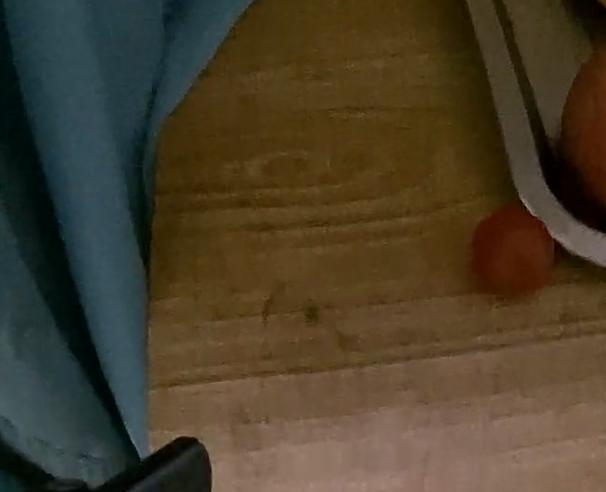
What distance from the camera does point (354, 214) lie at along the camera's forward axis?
0.712ft

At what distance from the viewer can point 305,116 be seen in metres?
0.24

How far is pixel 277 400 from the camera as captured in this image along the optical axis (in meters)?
0.19

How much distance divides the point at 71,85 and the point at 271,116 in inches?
3.63

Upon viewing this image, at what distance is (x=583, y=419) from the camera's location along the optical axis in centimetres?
18.1

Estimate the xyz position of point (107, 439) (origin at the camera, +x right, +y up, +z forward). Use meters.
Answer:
(-0.069, -0.065, 0.225)

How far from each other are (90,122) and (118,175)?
0.02 meters

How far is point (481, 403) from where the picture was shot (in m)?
0.19

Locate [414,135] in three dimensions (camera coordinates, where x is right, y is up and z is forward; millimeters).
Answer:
(38, 38, 230)

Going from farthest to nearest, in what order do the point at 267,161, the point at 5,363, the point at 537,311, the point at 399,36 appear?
the point at 399,36, the point at 267,161, the point at 537,311, the point at 5,363

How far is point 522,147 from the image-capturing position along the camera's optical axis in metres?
0.21

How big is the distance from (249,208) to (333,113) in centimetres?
4.7

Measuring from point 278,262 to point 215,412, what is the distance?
0.05 m

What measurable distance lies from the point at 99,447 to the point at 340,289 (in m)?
0.10

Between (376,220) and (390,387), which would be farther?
(376,220)

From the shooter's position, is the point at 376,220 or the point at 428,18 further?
the point at 428,18

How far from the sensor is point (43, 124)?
16.1 centimetres

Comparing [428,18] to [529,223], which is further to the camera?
[428,18]

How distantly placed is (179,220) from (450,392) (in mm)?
100

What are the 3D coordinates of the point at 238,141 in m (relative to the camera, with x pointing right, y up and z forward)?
(-0.023, 0.036, 0.234)

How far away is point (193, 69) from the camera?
0.25 m

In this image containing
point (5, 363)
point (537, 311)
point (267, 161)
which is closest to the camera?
point (5, 363)

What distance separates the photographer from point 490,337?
0.20m
